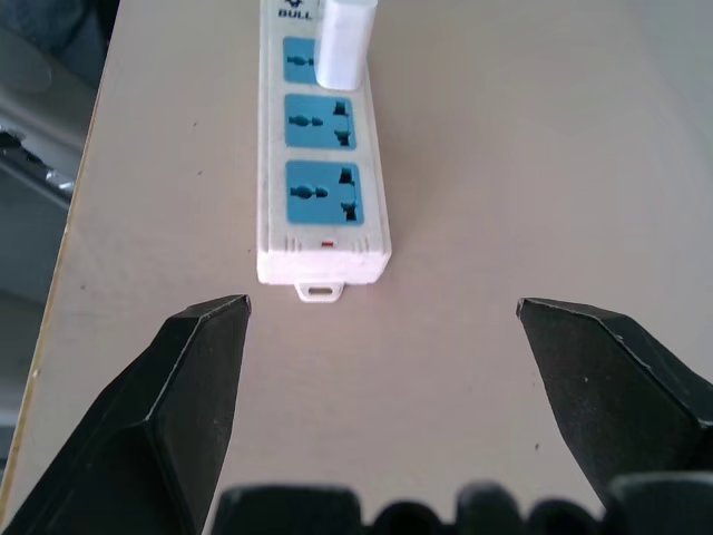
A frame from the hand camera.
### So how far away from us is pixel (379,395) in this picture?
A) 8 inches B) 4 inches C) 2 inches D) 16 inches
A

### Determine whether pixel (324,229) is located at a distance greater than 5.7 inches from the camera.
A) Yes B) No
A

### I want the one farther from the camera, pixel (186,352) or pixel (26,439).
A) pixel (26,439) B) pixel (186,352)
A

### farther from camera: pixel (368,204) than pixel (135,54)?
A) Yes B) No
B

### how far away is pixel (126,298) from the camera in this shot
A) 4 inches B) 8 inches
B

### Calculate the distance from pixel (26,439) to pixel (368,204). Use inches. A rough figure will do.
6 inches.

